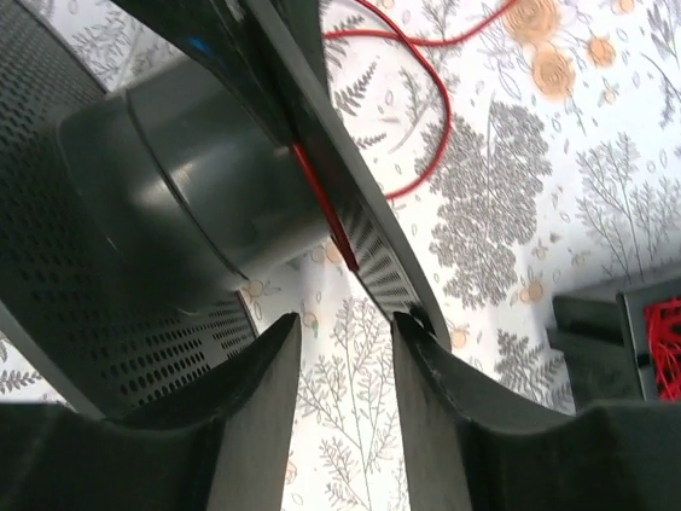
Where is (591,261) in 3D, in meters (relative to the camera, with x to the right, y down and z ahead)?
(0.165, 0.004, 0.307)

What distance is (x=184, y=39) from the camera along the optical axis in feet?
0.247

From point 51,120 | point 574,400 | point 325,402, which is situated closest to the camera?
point 51,120

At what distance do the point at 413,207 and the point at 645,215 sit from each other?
0.162 metres

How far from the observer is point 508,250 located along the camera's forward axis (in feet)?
0.983

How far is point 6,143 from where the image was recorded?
0.112 meters

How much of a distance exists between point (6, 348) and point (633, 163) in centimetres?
39.9

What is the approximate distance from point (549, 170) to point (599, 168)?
3.6 centimetres

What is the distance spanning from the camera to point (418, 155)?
293 mm

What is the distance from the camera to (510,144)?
0.987 ft

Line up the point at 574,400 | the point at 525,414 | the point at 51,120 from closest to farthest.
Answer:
the point at 525,414
the point at 51,120
the point at 574,400

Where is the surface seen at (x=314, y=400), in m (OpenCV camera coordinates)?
(-0.015, 0.087, 0.282)

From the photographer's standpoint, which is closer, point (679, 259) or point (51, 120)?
point (51, 120)

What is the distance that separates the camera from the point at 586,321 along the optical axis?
27.0cm

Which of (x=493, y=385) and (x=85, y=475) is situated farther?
(x=493, y=385)

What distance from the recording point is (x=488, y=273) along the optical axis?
0.976 ft

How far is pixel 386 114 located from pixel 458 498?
25.7 centimetres

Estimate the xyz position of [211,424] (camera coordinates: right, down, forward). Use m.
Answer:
(-0.019, 0.024, 0.068)

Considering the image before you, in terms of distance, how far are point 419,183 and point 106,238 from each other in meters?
0.200

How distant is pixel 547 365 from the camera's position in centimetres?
30.2

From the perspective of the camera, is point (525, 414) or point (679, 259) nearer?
point (525, 414)

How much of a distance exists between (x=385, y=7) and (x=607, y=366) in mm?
245

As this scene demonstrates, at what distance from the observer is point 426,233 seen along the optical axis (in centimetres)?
29.3
